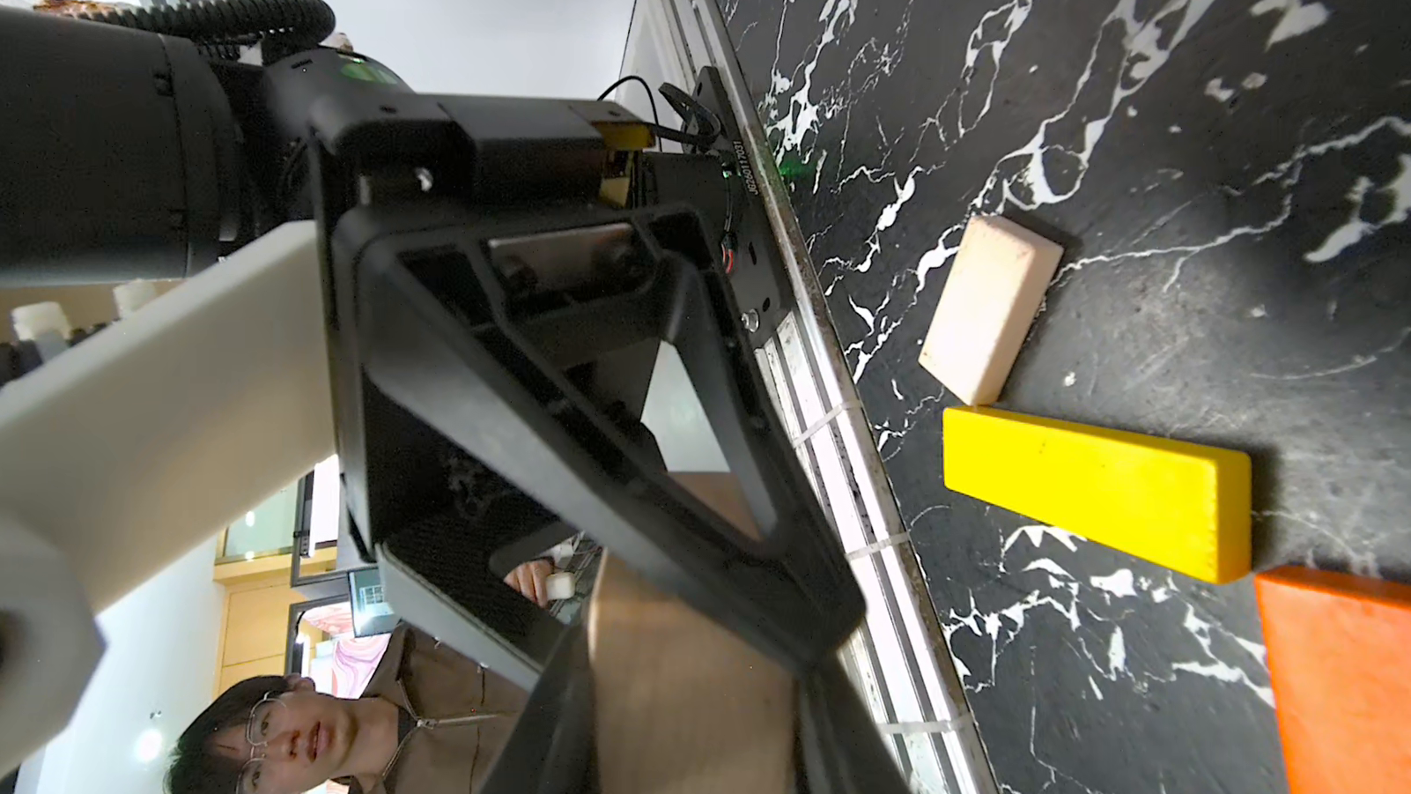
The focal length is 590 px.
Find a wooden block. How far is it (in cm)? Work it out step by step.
Position in the image: (1143, 494)
Opposite edges: (1088, 538), (1108, 429)
Apparent span = sqrt((1108 - 1088)^2 + (538 - 429)^2) = 111 px
Physical span: about 3.2 cm
Depth = focal length * physical span / apparent span = 590 * 3.2 / 111 = 17.0 cm
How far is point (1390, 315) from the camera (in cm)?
12.8
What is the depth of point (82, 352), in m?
0.09
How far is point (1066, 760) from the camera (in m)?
0.20
